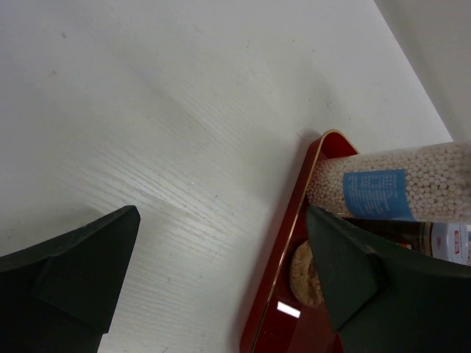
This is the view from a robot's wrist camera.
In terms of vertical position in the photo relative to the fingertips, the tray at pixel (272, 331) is further down.
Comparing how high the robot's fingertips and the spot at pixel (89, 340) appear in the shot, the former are higher.
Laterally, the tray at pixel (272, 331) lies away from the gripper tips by 1.6 inches right.
